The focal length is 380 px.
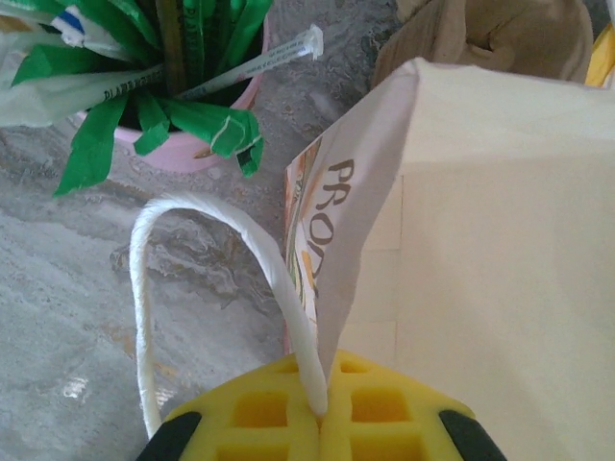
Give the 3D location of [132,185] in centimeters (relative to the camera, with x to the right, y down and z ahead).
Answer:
(-14.6, -3.7, 30.4)

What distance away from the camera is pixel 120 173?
0.30 metres

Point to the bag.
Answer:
[500, 250]

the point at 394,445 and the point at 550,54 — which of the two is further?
the point at 550,54

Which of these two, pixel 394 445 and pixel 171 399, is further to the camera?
pixel 171 399

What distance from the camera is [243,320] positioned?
0.33 m

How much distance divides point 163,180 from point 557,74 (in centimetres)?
29.2

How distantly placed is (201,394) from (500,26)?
36.1 cm

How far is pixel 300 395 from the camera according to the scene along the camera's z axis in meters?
0.07

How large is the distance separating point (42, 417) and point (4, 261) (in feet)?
0.42

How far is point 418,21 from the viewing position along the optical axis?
0.24m

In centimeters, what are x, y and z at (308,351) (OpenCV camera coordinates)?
(-0.1, 2.2, 6.9)

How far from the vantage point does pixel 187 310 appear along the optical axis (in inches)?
12.57

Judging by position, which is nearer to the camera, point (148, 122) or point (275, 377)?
point (275, 377)

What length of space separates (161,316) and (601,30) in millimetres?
454

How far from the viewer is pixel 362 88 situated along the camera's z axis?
0.35 m

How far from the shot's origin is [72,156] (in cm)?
11.6

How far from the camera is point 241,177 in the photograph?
32.5 centimetres
